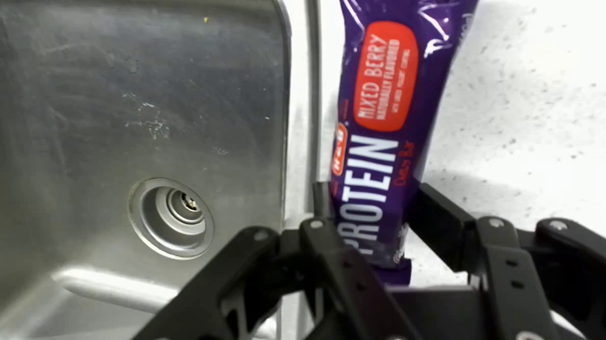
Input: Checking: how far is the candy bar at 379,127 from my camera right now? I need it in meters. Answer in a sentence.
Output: The candy bar at 379,127 sits about 0.131 m away.
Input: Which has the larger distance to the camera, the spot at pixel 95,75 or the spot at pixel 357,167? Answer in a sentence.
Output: The spot at pixel 95,75 is deeper.
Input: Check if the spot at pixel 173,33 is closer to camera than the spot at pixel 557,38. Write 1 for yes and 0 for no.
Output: 0
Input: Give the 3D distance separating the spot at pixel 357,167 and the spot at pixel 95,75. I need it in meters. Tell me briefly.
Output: Straight line: 0.358 m.
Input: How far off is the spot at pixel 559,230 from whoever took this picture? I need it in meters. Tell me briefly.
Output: Looks like 0.117 m.
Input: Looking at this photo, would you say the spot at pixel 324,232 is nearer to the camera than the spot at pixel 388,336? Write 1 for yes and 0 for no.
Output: 0
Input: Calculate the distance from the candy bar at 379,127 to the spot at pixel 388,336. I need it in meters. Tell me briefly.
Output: Around 0.076 m.
